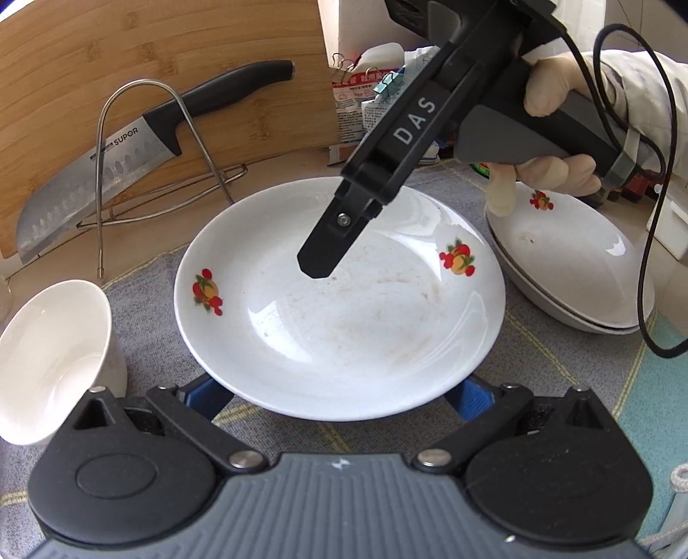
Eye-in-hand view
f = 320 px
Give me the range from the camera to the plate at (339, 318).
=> 17.3 cm
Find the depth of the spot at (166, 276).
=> 23.1 cm
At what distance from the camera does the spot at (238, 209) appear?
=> 19.3 cm
